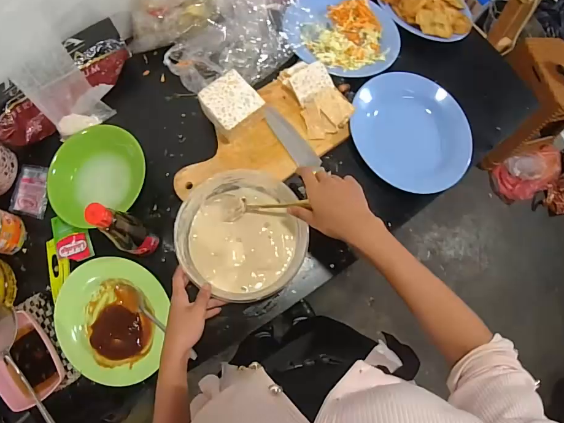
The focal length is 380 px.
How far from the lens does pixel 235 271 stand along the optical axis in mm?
559

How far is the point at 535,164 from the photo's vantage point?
1388mm

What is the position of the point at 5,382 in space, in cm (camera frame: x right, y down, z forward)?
(-42.2, 26.9, 42.4)

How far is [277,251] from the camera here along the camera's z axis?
1.858ft

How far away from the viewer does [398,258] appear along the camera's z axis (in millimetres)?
400

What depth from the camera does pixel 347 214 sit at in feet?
1.445

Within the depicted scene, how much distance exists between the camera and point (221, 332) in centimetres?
54.3

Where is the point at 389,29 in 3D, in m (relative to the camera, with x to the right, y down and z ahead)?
(0.220, -0.357, 0.662)

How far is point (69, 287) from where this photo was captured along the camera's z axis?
51.1 cm

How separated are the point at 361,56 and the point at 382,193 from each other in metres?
0.258

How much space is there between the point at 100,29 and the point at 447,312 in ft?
2.305

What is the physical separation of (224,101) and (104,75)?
0.239 m

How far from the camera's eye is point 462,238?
141.2cm

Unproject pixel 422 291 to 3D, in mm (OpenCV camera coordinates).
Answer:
(151, 84, 377)

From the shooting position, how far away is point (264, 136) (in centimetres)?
60.4
